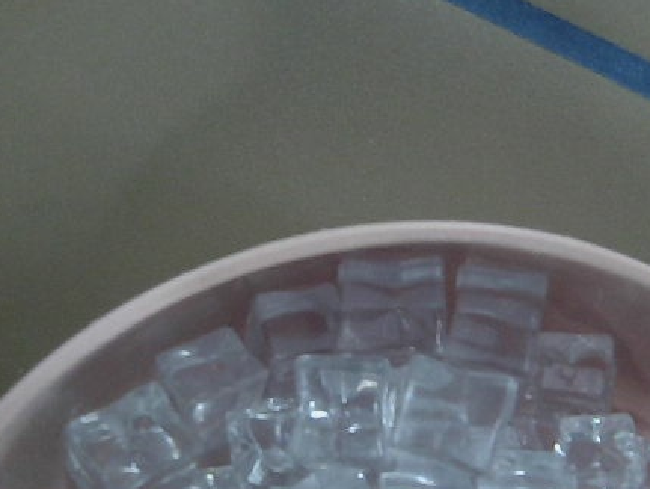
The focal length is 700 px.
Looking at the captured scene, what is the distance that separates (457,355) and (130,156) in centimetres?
11.4

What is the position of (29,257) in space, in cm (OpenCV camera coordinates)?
(-8.8, 0.4, 21.2)

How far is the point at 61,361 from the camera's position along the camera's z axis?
11.7 cm

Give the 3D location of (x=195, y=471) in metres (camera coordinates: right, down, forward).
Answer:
(-0.032, 0.056, 0.173)

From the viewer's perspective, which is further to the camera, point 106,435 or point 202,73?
point 202,73

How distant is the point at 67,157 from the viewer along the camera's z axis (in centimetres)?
20.9

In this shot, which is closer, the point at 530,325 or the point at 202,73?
the point at 530,325

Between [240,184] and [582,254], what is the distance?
0.118 meters

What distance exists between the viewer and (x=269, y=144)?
211 millimetres

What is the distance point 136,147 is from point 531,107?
0.120 metres

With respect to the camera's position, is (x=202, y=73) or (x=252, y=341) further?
(x=202, y=73)

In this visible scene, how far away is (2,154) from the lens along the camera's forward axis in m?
0.208

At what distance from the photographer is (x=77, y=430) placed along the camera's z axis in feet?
0.528

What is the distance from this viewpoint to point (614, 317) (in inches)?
6.13

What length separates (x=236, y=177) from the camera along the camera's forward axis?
0.694 ft

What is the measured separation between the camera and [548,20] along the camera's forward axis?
210 mm

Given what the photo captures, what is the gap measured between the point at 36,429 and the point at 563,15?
18.1cm

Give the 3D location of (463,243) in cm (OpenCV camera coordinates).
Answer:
(2.4, 0.0, 11.9)

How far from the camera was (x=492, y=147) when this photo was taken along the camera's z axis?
214 millimetres

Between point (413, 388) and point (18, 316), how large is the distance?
0.127 metres

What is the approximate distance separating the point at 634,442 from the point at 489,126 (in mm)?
100
